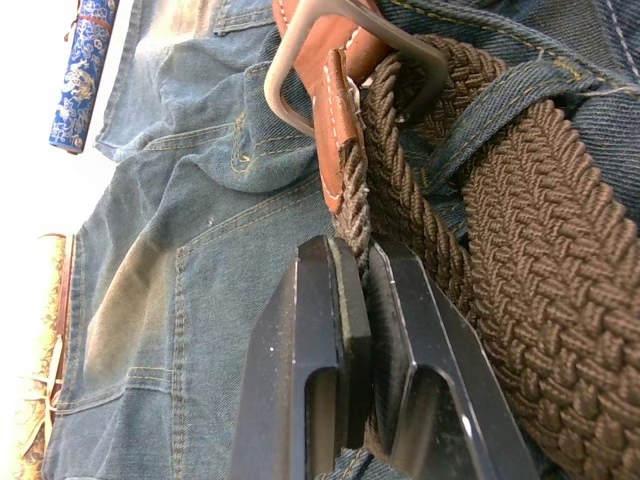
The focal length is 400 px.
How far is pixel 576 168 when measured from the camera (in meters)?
0.084

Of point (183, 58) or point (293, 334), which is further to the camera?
point (183, 58)

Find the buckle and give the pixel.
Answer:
[346, 60]

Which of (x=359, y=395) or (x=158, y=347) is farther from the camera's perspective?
(x=158, y=347)

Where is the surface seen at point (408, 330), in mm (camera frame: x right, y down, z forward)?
(14, 14, 61)

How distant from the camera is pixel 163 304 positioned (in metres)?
0.254

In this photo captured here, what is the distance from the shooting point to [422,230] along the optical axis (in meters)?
0.094

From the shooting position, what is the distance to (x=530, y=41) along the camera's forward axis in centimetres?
10.5

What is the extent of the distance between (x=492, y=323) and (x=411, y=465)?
34 millimetres

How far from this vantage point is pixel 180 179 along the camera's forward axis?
25.6cm

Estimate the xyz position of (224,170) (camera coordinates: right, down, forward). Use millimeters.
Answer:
(-55, -40, 228)

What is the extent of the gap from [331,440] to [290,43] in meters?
0.093

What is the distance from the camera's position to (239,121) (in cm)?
22.6

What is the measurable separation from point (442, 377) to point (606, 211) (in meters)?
0.048

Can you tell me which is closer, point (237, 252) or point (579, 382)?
point (579, 382)

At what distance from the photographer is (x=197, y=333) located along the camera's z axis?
0.223m

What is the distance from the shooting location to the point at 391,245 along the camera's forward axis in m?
0.077

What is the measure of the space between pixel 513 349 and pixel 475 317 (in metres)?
0.013
